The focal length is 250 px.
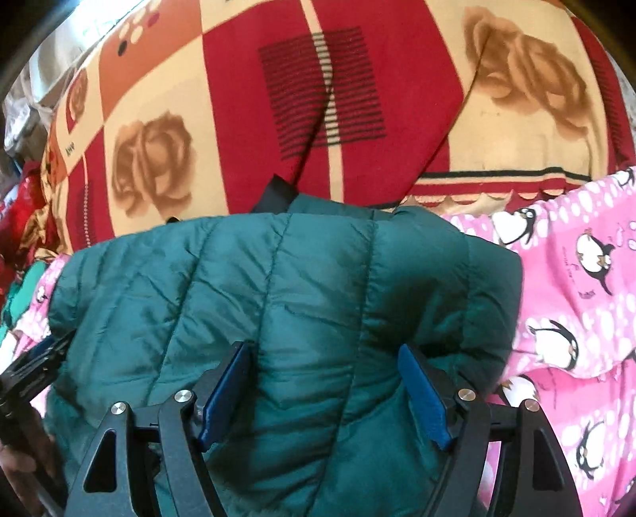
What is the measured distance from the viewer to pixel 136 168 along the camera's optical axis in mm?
250

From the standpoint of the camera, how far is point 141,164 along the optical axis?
0.809 feet

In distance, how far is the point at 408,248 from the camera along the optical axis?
0.119 metres

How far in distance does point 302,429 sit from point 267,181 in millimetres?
216

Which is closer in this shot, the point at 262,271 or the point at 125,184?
the point at 262,271

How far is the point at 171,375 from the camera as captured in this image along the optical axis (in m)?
0.098

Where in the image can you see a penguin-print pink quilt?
[576,286]

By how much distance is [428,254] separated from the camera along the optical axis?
11.7 cm

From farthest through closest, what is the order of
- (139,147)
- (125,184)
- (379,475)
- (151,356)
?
(125,184) → (139,147) → (151,356) → (379,475)

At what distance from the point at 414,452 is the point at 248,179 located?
0.259 metres

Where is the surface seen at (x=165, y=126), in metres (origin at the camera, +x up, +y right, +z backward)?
(0.199, -0.198, -0.219)

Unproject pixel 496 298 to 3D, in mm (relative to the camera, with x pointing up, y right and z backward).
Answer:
(-9, 97, -110)

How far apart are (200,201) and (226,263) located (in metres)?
0.174

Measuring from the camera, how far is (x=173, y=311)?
11.6cm

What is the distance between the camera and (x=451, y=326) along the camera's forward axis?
109 mm

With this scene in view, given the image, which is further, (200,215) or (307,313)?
(200,215)

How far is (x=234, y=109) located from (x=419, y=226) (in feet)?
0.734

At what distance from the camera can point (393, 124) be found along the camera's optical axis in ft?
0.600
